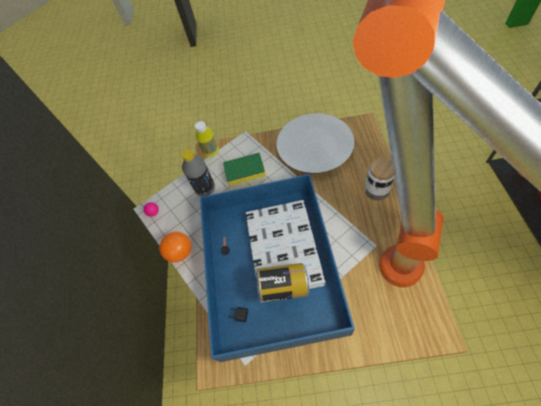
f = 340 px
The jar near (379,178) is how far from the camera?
83.8 centimeters
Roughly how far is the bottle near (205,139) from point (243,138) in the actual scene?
14.1 centimeters
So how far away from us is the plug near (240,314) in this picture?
78.9 centimeters
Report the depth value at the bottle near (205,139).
100.7 centimeters
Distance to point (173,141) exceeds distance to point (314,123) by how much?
97.4 centimeters
